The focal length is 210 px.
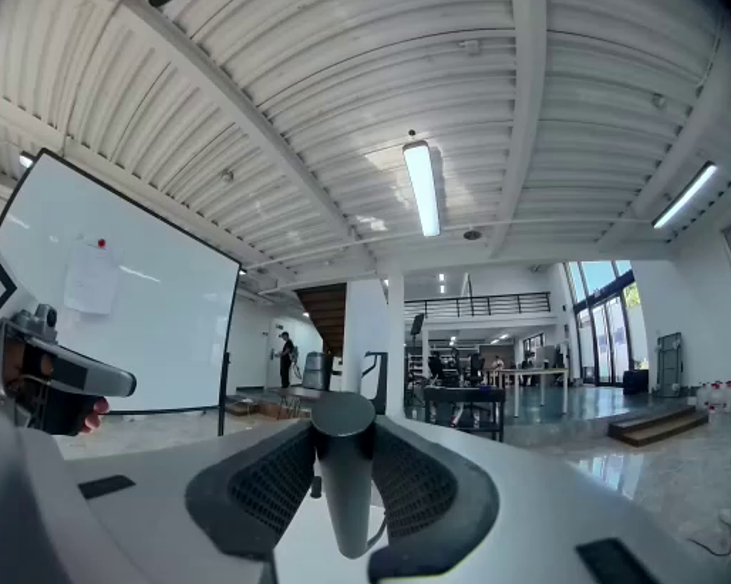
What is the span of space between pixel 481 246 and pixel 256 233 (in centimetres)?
345.7

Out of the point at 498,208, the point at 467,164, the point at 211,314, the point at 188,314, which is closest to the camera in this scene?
the point at 188,314

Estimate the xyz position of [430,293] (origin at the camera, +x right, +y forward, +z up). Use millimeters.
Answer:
(1929, 6324, -28)

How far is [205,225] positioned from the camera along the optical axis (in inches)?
100.67

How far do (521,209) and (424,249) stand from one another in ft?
4.958

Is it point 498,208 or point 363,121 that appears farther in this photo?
point 498,208

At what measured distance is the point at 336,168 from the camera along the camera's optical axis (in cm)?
196.4

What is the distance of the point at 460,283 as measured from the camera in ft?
19.468

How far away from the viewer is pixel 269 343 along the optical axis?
486.0 cm

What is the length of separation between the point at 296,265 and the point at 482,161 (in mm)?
3363

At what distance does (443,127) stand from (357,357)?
140.78 inches

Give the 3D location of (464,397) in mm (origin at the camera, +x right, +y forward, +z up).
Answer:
(1247, 2373, -1278)

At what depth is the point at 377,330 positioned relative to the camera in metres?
4.959

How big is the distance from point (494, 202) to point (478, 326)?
3.961m

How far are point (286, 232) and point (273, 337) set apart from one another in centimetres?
291.9

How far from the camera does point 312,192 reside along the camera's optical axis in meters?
1.991

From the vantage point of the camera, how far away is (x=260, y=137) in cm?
139.0

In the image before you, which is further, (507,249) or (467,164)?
(507,249)

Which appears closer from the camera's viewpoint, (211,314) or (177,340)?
(177,340)

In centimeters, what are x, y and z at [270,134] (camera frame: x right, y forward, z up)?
(-73.9, 146.4, 130.8)

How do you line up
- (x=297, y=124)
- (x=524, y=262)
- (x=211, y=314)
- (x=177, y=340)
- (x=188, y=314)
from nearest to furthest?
1. (x=177, y=340)
2. (x=188, y=314)
3. (x=211, y=314)
4. (x=297, y=124)
5. (x=524, y=262)

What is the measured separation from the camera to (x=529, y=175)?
1807 mm

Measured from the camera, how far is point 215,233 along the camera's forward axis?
2.776 meters
